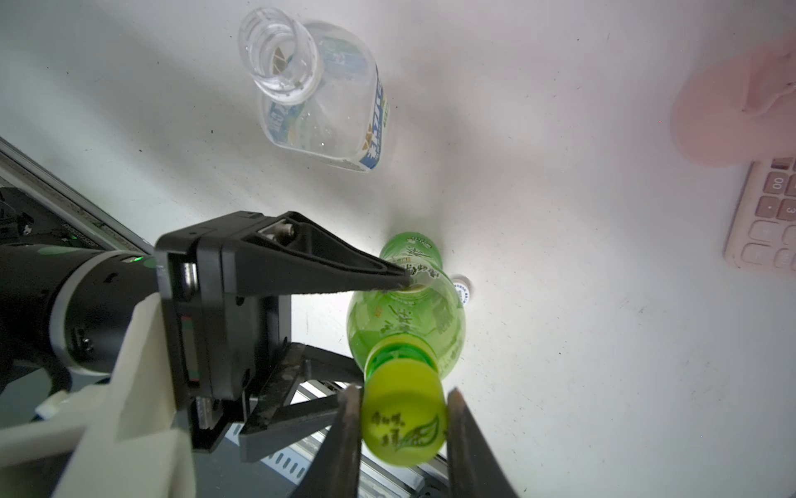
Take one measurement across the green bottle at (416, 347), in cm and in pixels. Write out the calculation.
Real span ≈ 5.8 cm
Edges: (353, 357), (464, 340)
Apparent span = √((464 - 353)² + (357 - 340)²) = 112 px
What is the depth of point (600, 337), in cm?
31.6
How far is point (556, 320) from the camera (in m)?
0.32
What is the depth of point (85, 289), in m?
0.12
